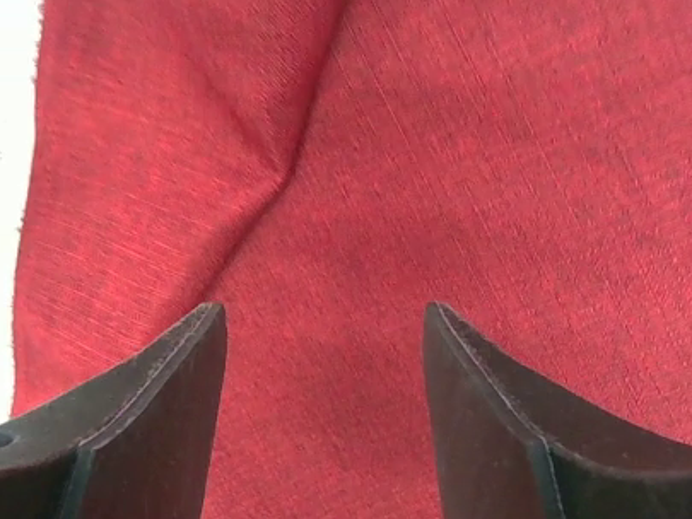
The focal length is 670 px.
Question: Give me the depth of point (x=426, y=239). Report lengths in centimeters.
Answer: 21.5 cm or so.

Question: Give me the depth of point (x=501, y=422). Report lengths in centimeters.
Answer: Estimated at 8.4 cm.

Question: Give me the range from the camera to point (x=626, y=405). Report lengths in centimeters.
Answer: Somewhere near 21.6 cm.

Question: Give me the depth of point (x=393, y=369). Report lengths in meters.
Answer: Estimated at 0.229 m.

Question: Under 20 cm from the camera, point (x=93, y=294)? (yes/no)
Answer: No

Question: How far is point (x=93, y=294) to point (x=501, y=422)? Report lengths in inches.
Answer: About 7.6 in.

